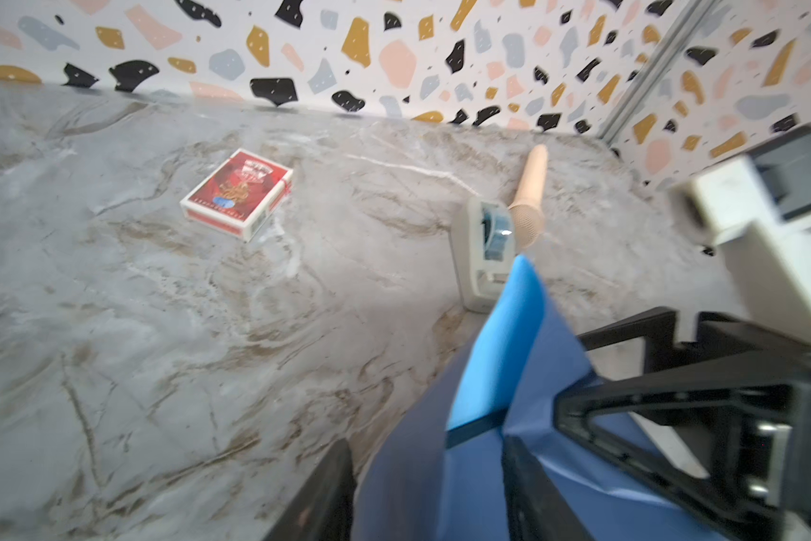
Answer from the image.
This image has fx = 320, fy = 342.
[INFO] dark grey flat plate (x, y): not visible
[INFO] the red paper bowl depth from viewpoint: not in view
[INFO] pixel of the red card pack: 237,194
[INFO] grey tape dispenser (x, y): 484,253
